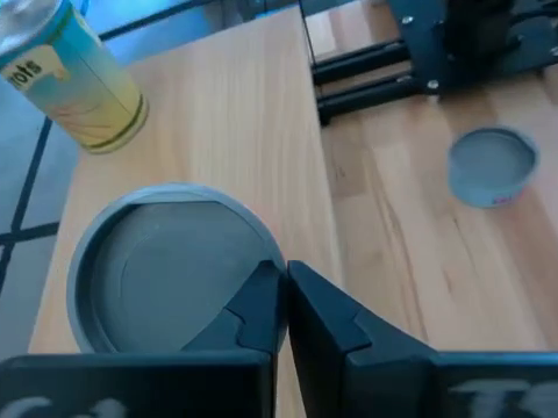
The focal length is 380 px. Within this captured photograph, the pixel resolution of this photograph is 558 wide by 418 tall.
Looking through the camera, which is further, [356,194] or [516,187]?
[356,194]

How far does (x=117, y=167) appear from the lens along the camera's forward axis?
0.271m

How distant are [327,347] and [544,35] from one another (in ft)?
1.415

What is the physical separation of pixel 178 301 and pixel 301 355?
4.9 centimetres

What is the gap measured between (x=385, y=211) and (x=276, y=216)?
0.174 metres

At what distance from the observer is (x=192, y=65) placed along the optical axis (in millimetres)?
302

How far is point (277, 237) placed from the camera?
208 millimetres

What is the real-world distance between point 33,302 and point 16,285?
15.8cm

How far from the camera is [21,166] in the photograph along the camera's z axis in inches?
76.31

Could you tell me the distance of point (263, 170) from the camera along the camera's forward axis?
0.232 meters

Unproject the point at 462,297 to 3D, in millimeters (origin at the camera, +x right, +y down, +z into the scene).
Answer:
(143, 70, 306)

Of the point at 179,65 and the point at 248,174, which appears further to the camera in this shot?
the point at 179,65

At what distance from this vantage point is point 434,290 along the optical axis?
0.314 metres

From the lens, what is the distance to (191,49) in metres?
0.313

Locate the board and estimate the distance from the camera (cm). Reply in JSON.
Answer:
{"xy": [221, 139], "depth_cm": 25.4}

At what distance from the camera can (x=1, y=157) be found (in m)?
2.037

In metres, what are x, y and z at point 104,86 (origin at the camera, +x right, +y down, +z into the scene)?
(-0.120, -0.084, 0.249)

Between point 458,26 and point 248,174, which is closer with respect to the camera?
point 248,174
